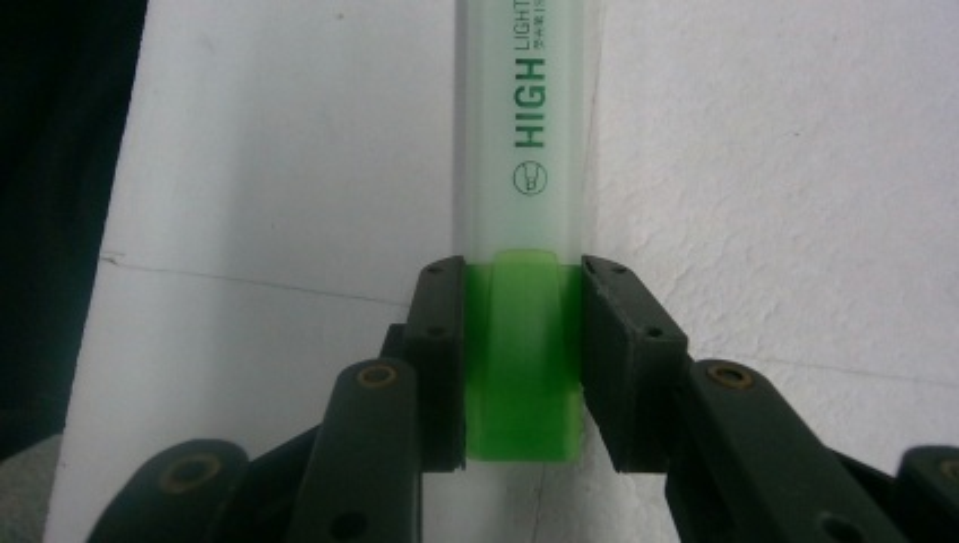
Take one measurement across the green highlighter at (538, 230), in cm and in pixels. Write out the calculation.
Real size ≈ 2.0 cm
Edges: (467, 230), (580, 230)
Size in pixels = 580 - 467 = 113 px
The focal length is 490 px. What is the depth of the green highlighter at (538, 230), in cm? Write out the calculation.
Depth = focal length × real size / size in pixels = 490 × 2.0 / 113 = 8.7 cm
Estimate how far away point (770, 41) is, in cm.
11.6
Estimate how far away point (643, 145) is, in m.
0.114
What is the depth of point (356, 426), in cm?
6.0
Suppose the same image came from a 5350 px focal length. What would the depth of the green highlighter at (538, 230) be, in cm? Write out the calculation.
Depth = focal length × real size / size in pixels = 5350 × 2.0 / 113 = 94.7 cm
